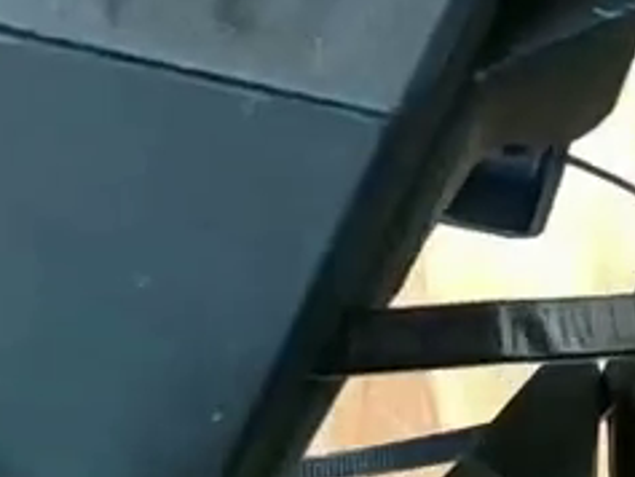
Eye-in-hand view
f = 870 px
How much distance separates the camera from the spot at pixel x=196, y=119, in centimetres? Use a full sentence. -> In this image, the depth of the spot at pixel x=196, y=119 is roughly 5.8 cm.
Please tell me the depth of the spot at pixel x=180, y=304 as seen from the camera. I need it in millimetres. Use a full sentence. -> The z-distance from the camera to the spot at pixel x=180, y=304 is 58 mm.
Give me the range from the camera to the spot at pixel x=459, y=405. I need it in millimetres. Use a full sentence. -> From the viewpoint of this photo, the spot at pixel x=459, y=405 is 210 mm away.
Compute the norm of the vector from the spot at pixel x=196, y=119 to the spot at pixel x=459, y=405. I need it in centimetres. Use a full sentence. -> The estimated distance from the spot at pixel x=459, y=405 to the spot at pixel x=196, y=119 is 16.5 cm.
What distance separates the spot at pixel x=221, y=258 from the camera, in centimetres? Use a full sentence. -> The spot at pixel x=221, y=258 is at a depth of 5.8 cm.
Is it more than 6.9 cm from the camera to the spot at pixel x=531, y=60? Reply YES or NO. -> YES
